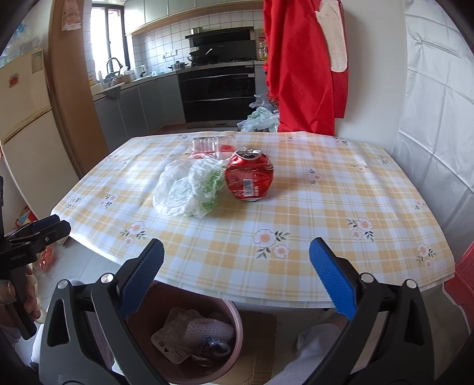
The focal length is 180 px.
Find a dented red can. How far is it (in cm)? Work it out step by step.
Position in the image: (250, 174)
Edge pixels: (247, 201), (250, 148)
Size in pixels = √((250 − 247)² + (201 − 148)²) = 53 px
Actual size ≈ 10.7 cm
Distance = focal length × actual size ÷ size in pixels = 180 × 10.7 ÷ 53 = 36.3 cm
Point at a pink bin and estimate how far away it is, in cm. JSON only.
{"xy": [237, 319], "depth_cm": 28.7}
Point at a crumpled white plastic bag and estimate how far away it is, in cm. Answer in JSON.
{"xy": [189, 186], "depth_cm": 34.6}
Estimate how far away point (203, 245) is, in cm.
30.8
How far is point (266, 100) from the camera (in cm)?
141.6
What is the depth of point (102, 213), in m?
0.38
